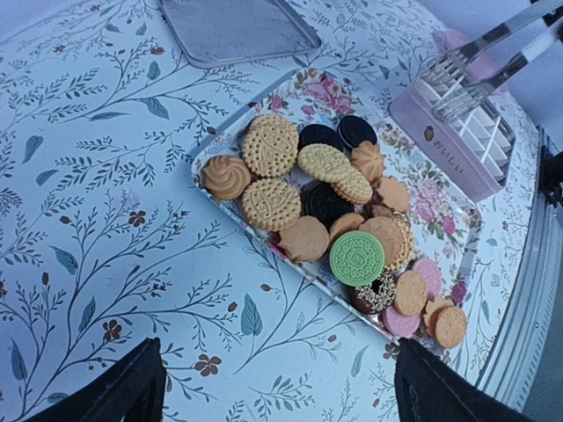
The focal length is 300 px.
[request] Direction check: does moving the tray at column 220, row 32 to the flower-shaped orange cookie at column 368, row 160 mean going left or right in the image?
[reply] Right.
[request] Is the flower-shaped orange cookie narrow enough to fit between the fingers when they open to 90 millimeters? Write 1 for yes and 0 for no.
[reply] 1
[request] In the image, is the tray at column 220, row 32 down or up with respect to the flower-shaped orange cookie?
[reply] Up.
